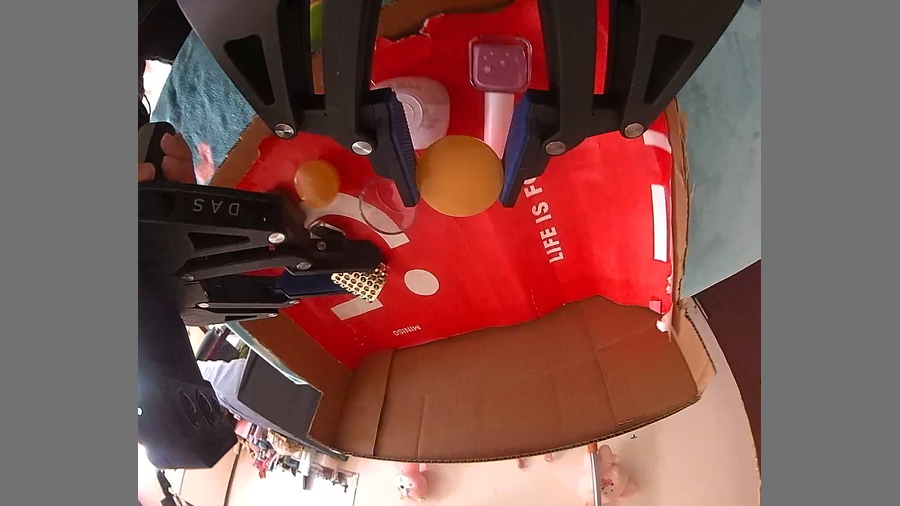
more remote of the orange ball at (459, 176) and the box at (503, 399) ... The box
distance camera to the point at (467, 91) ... 14.4 cm
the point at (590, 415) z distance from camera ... 14.4 cm
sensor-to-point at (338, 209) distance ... 20.2 cm
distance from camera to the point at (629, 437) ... 63.1 cm
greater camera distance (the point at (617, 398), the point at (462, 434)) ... The point at (462, 434)
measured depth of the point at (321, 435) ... 21.2 cm
